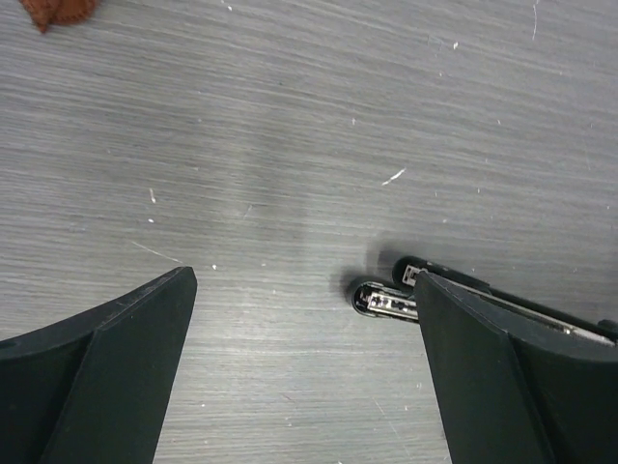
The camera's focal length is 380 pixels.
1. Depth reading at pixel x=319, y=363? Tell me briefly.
It's roughly 0.310m from the lens.
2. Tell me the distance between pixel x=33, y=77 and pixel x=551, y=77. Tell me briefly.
~0.414m
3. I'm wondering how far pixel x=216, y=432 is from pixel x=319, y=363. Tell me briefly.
Close to 0.095m.
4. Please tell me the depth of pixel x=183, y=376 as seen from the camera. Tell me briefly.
0.283m or so.
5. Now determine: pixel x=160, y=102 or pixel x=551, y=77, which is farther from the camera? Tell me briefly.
Pixel x=551, y=77 is deeper.
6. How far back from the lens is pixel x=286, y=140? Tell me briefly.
About 0.286m.
